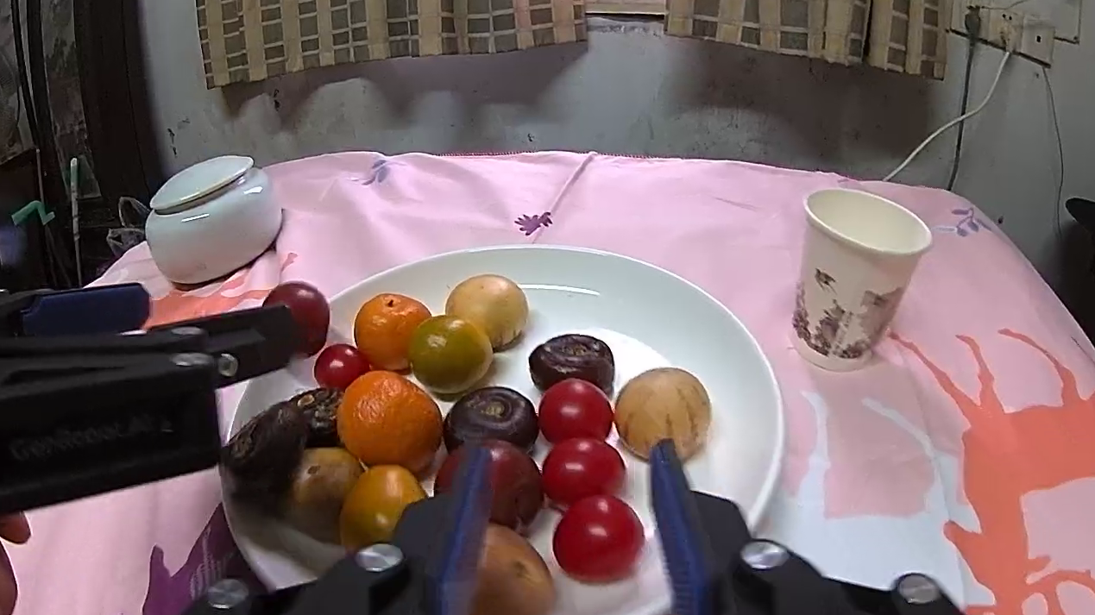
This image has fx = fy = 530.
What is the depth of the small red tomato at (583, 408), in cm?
22.8
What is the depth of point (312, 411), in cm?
22.1
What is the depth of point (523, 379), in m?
0.273
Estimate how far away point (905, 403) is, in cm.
23.8
